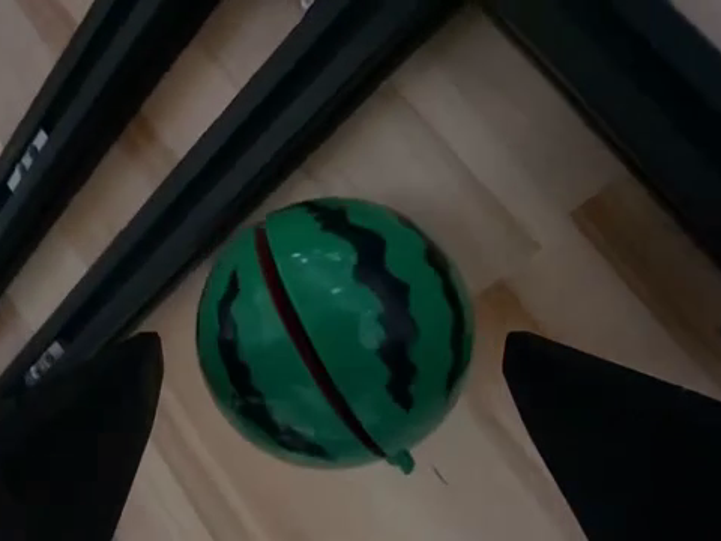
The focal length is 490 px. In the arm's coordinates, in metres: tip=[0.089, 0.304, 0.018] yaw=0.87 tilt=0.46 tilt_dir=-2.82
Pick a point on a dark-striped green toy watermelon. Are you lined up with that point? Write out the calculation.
Dark-striped green toy watermelon: pixel (335, 320)
Where the gripper would land: (338, 360)
Gap right in the image ≈ 0.005 m
Gap up in the image ≈ 0.014 m
Image right, in the arm's axes = (cos(yaw), sin(yaw)) = (cos(0.87), sin(0.87)) = (0.645, 0.764)
Image up, in the arm's axes = (-sin(yaw), cos(yaw)) = (-0.764, 0.645)
Move = gap right × image right + gap up × image up = 0.005 × (0.645, 0.764) + 0.014 × (-0.764, 0.645) = (-0.007, 0.013) m
Target = tip + move = (0.089, 0.304) + (-0.007, 0.013) = (0.082, 0.317) m
Distance to move = √((-0.007)² + 0.013²) = 0.015 m
Lined up (within 0.02 m)? 0.015 < 0.02, so yes
